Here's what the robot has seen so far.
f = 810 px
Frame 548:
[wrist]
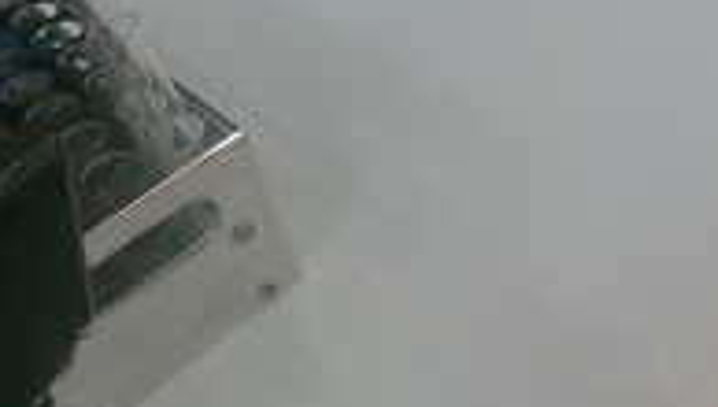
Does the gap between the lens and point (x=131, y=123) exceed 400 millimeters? nope
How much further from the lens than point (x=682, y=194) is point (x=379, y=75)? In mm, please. 89 millimeters
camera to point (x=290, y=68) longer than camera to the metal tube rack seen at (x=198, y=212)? yep
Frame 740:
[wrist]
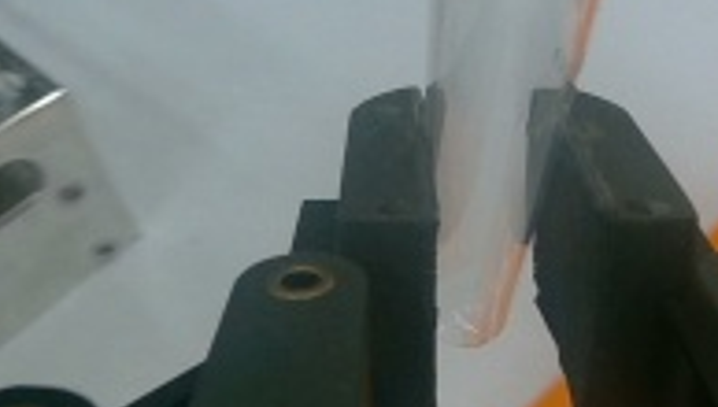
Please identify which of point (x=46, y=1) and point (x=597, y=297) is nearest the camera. point (x=597, y=297)
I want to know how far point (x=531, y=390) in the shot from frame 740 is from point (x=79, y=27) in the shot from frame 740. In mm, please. 279 millimeters
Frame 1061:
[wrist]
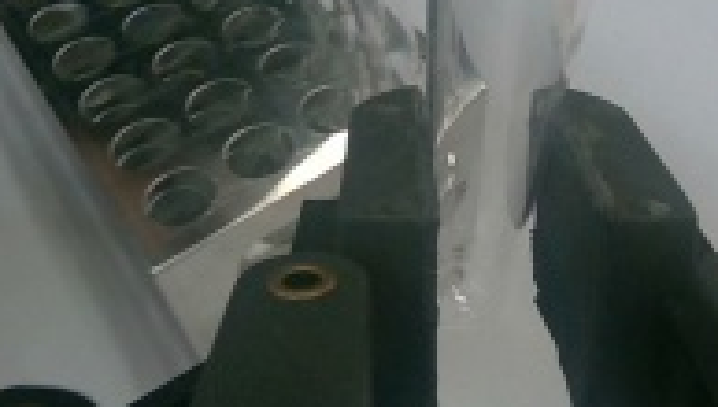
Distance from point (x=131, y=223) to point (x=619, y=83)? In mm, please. 200 millimeters
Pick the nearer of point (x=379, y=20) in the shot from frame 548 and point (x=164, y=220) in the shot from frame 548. point (x=164, y=220) in the shot from frame 548
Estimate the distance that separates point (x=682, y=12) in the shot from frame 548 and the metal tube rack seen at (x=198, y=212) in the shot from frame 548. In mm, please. 246 millimeters
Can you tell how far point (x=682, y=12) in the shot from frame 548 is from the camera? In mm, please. 366 millimeters
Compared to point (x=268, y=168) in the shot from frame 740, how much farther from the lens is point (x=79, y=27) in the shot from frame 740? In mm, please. 77 millimeters
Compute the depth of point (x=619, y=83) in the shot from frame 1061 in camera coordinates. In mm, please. 314 millimeters
